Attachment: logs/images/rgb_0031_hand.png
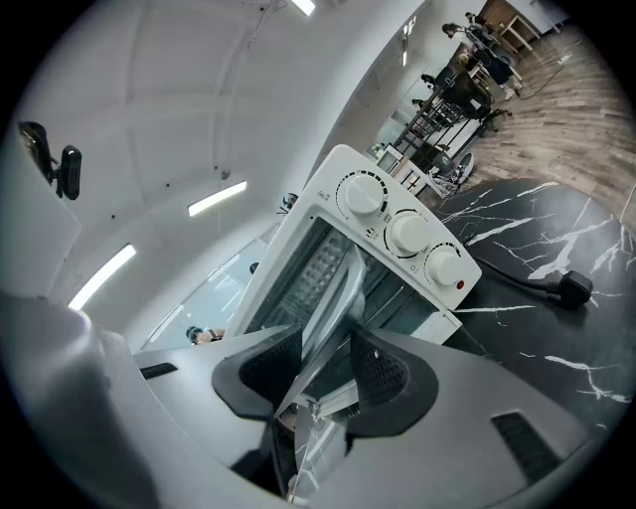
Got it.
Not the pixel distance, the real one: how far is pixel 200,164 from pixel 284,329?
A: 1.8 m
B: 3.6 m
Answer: B: 3.6 m
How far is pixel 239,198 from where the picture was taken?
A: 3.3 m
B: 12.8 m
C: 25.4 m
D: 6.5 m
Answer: A: 3.3 m
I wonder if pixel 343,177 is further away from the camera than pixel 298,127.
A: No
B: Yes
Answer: A: No
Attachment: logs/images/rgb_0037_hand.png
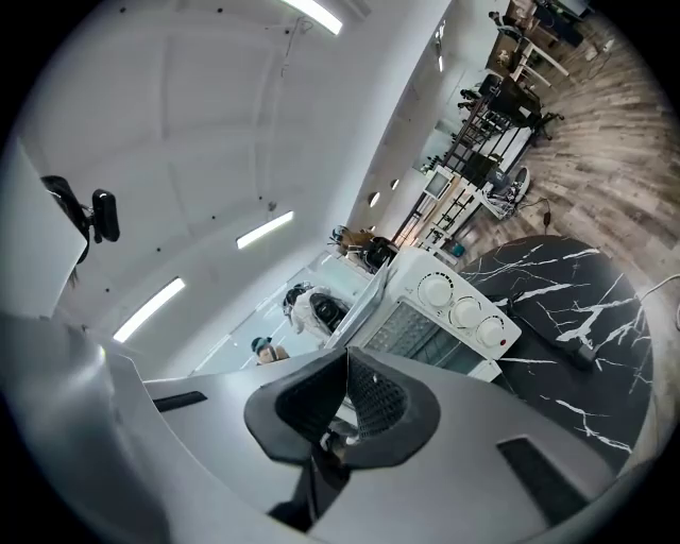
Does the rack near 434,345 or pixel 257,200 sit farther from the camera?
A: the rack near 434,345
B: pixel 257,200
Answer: B: pixel 257,200
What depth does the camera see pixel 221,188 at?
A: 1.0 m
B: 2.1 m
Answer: B: 2.1 m
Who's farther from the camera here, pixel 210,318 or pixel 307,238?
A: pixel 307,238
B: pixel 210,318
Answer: A: pixel 307,238
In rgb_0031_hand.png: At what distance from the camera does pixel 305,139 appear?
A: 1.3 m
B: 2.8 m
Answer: B: 2.8 m
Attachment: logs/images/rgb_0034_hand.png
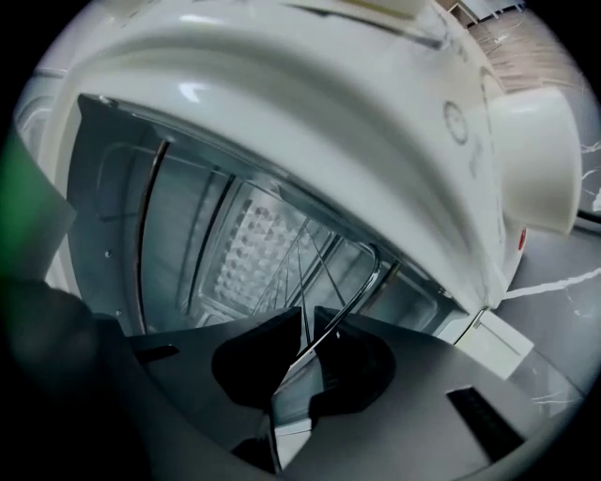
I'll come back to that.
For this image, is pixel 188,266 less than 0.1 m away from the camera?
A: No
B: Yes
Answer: A: No
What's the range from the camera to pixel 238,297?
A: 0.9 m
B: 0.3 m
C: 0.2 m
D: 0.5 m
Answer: B: 0.3 m
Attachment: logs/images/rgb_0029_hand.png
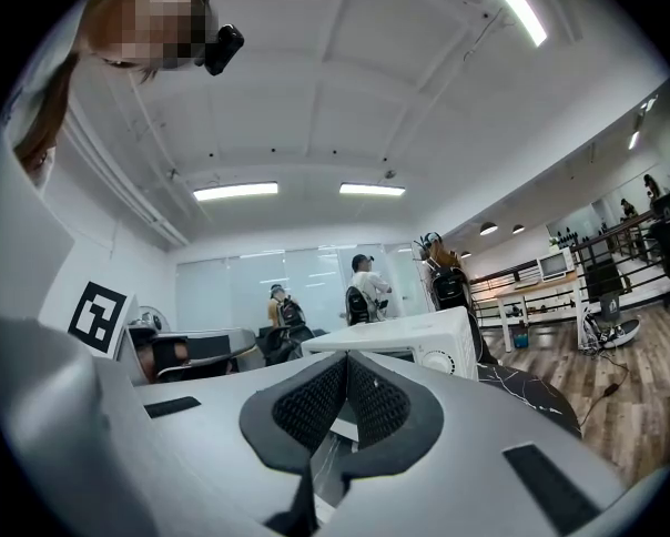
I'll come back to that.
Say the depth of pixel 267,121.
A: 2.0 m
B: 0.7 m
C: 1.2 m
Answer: A: 2.0 m
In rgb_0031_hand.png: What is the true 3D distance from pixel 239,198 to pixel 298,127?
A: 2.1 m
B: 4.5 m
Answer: A: 2.1 m
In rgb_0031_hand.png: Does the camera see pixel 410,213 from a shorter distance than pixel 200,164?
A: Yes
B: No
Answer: A: Yes
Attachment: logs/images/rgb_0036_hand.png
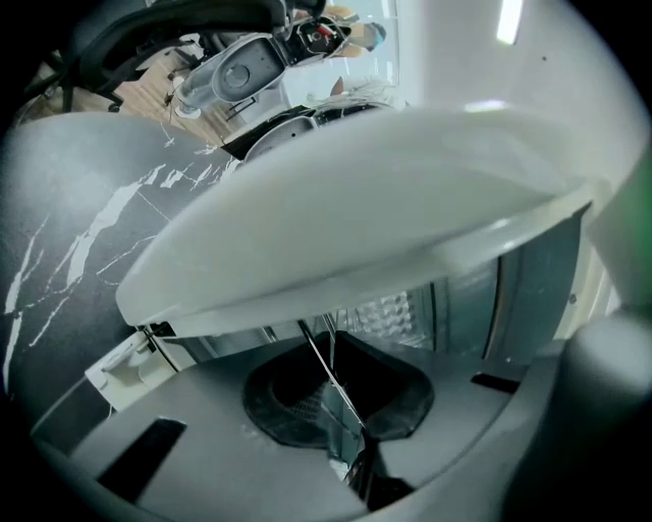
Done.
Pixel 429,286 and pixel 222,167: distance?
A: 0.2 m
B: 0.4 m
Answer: B: 0.4 m
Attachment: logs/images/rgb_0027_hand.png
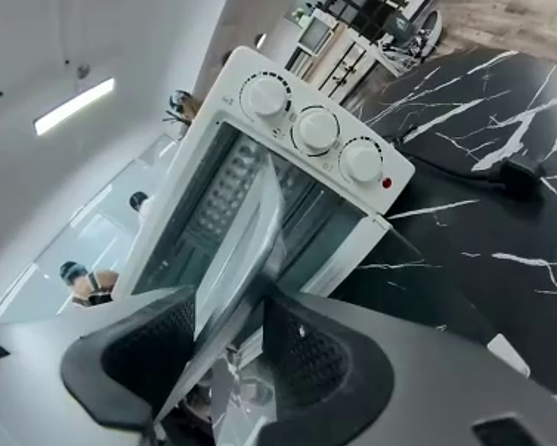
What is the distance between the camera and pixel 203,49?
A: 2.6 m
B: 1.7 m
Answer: A: 2.6 m
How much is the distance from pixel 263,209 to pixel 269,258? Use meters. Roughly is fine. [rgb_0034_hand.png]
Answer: 0.1 m
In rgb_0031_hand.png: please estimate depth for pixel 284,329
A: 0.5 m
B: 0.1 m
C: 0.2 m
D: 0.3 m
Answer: B: 0.1 m
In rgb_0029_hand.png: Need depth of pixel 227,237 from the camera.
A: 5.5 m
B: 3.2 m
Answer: B: 3.2 m
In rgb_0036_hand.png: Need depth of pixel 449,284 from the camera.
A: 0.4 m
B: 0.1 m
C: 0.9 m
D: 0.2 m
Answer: D: 0.2 m
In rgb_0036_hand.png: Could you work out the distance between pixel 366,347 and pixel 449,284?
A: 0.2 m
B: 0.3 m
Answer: A: 0.2 m
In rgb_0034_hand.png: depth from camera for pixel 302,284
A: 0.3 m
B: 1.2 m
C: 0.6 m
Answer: A: 0.3 m
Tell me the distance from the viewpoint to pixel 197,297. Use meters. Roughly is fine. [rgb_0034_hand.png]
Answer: 0.3 m
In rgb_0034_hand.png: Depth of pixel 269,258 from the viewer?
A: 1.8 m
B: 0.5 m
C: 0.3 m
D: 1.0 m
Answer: C: 0.3 m
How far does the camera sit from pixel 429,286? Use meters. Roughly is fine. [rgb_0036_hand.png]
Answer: 0.2 m
